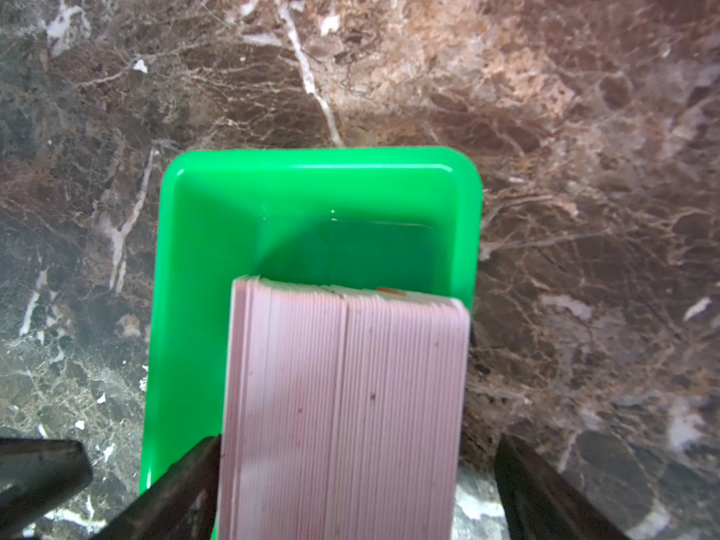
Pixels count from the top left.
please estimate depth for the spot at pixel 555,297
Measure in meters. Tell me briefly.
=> Along the camera's viewing axis, the spot at pixel 555,297 is 0.105m out.
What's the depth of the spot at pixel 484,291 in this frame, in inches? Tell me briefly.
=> In camera coordinates, the spot at pixel 484,291 has a depth of 4.3in.
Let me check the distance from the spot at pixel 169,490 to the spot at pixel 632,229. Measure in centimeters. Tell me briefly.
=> As the crow flies, the spot at pixel 169,490 to the spot at pixel 632,229 is 15.0cm.
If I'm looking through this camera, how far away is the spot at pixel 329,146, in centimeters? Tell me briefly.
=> The distance between the lens and the spot at pixel 329,146 is 12.8cm.
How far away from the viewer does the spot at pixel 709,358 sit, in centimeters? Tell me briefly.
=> From where the picture was taken, the spot at pixel 709,358 is about 9.4cm away.
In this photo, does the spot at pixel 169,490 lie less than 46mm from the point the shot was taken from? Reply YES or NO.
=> NO.
